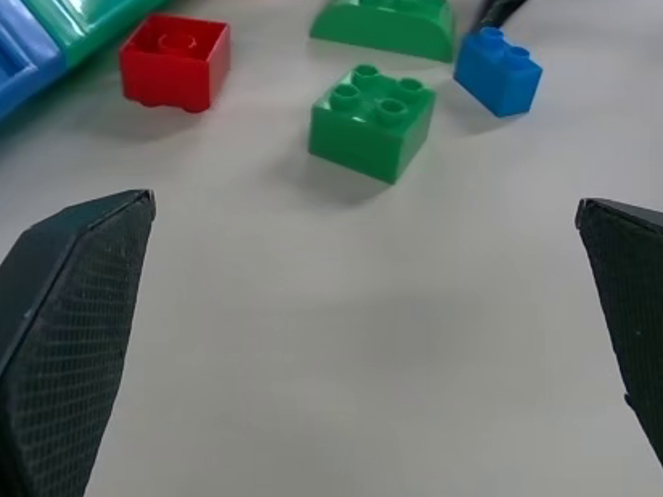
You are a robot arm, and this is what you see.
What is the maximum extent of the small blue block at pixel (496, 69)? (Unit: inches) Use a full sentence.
The real-world length of the small blue block at pixel (496, 69) comes to approximately 1.4 inches.
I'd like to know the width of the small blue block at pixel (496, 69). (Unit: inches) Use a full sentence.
For the small blue block at pixel (496, 69), the width is 1.0 inches.
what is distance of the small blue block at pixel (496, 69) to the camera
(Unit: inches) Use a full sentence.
The picture puts the small blue block at pixel (496, 69) at a depth of 9.5 inches.
